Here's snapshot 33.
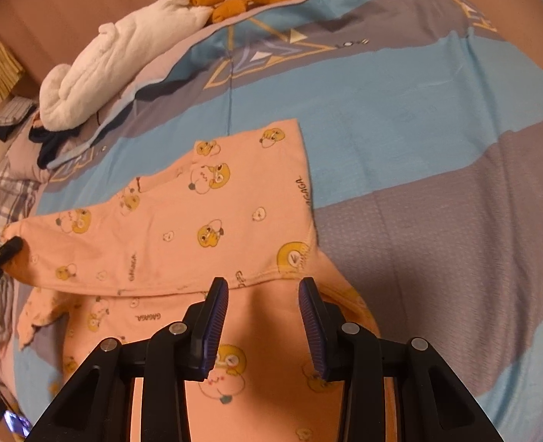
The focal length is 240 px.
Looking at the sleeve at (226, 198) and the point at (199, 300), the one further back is the sleeve at (226, 198).
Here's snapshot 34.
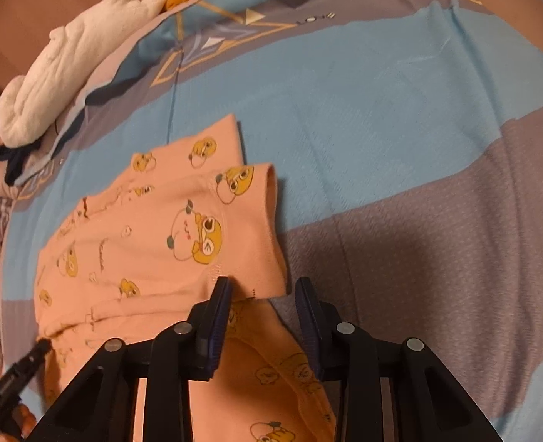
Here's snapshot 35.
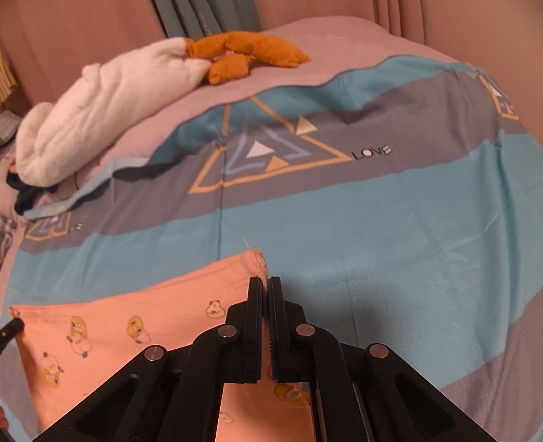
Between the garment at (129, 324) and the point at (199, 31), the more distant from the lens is the point at (199, 31).
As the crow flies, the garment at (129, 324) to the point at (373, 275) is 9.1 inches.
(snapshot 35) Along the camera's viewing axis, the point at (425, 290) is 7.2 inches out.
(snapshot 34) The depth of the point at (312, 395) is 3.6 inches.
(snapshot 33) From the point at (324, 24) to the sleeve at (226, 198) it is 16.4 inches.
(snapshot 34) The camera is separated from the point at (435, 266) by 4.1 inches.
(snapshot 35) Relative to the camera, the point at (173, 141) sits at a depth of 14.5 inches.
